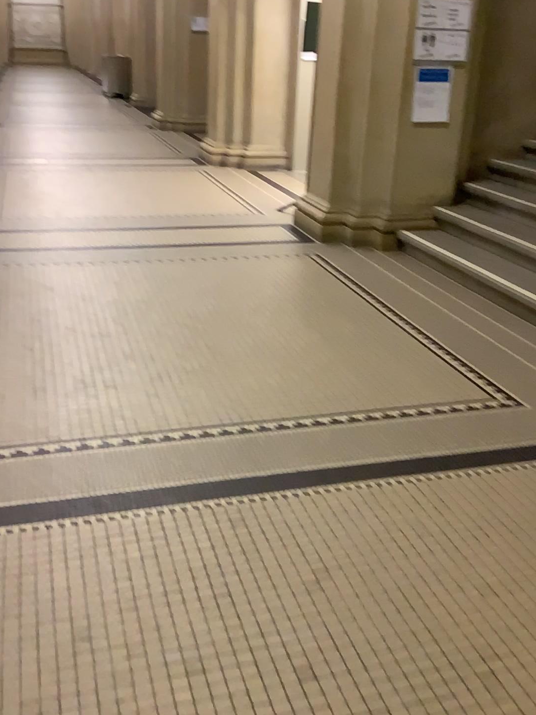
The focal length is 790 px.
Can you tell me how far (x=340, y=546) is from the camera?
2.53 metres

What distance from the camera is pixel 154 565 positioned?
2.39m

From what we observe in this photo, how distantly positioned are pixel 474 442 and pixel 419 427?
0.24 meters

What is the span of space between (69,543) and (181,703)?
0.74 meters

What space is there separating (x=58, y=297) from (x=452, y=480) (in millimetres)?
2657

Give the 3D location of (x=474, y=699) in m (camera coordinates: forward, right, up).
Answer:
(1.97, 0.50, -0.83)

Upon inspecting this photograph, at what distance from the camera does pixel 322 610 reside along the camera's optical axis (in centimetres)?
225

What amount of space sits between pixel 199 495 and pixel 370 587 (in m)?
0.71

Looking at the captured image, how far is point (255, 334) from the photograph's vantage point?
4229 millimetres

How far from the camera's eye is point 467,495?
9.38ft

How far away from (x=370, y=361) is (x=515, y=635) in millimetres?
1926

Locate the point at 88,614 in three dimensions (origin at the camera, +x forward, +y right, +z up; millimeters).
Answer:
(2180, -491, -698)

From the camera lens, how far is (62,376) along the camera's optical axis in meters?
3.62

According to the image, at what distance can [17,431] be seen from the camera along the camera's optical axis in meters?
3.12

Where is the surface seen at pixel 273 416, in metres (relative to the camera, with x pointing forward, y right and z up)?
(3.34, 0.02, -0.25)

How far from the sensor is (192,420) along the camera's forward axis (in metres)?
3.28

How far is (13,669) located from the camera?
1.98m
